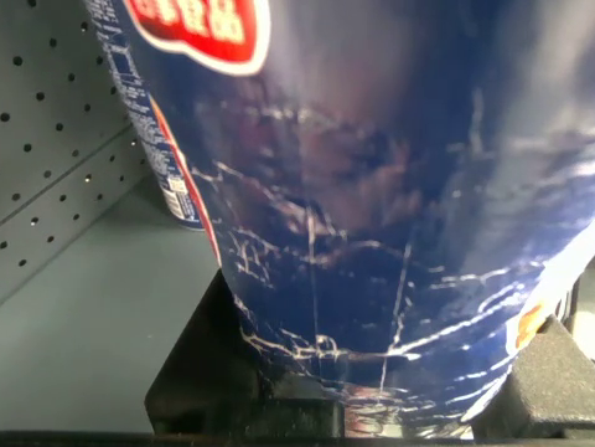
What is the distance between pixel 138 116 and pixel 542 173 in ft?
0.89

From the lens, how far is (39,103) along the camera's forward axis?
0.923 feet

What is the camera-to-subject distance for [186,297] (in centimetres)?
31.2

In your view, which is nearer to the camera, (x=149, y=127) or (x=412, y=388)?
(x=412, y=388)

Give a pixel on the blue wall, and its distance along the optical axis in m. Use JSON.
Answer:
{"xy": [403, 186], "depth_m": 0.042}

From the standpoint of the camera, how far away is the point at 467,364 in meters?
0.06

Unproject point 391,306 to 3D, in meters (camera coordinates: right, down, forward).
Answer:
(0.013, 0.011, 0.054)

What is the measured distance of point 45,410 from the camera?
0.860 ft

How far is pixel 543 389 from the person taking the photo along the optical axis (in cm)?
7.0

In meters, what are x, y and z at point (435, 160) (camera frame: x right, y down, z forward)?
(0.014, -0.006, 0.040)

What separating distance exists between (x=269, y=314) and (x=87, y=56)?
0.30 metres

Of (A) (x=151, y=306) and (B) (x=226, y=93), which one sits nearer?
(B) (x=226, y=93)

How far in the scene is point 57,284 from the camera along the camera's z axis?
1.048ft

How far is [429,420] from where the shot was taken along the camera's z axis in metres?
0.07

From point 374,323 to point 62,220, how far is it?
0.33 metres

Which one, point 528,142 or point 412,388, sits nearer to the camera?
point 528,142

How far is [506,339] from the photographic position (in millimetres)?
60

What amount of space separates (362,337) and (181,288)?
0.28 m
